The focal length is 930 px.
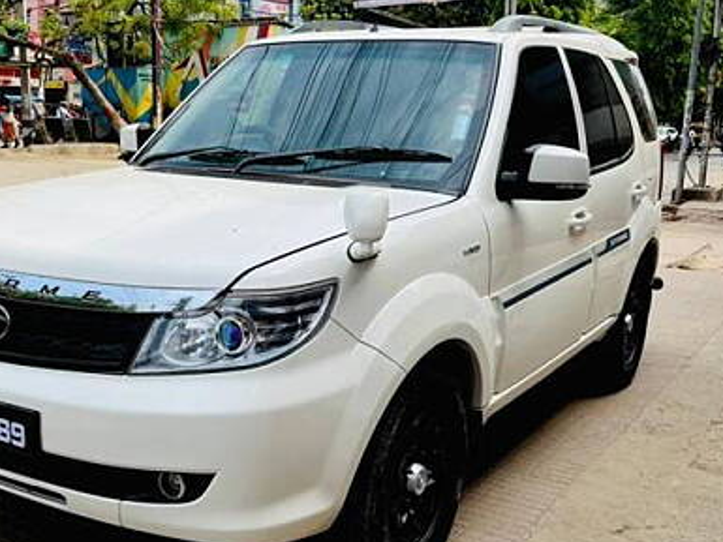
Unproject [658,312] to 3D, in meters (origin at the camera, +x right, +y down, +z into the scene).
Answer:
(2.59, 0.36, 8.41)

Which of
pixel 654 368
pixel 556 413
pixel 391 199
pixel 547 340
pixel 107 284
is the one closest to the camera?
pixel 107 284

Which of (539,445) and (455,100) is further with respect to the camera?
(539,445)

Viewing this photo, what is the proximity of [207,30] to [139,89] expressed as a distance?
222 inches

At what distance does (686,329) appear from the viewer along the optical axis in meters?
7.72

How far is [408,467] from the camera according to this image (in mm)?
2999

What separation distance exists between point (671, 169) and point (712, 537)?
35089 mm

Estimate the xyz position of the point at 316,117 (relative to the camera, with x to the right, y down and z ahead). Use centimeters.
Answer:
(-19, -63, 378)

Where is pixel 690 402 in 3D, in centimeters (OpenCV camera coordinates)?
(192, 77, 565)

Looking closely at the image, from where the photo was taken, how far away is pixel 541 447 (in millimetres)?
4701

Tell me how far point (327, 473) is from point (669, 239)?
13.2 metres

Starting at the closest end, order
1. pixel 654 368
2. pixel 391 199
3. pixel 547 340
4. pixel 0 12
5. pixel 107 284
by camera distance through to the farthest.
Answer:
pixel 107 284
pixel 391 199
pixel 547 340
pixel 654 368
pixel 0 12

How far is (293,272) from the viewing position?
8.13 ft

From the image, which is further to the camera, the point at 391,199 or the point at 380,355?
the point at 391,199

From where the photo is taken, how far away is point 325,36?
418 centimetres

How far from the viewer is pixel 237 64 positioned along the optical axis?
171 inches

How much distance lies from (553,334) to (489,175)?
97 centimetres

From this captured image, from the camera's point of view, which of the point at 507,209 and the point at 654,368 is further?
the point at 654,368

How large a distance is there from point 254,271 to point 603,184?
2704 mm

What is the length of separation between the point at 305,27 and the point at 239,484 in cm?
272

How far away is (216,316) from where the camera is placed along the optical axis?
2.42 m

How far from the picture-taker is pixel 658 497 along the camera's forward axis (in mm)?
4158

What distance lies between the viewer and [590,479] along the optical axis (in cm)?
433
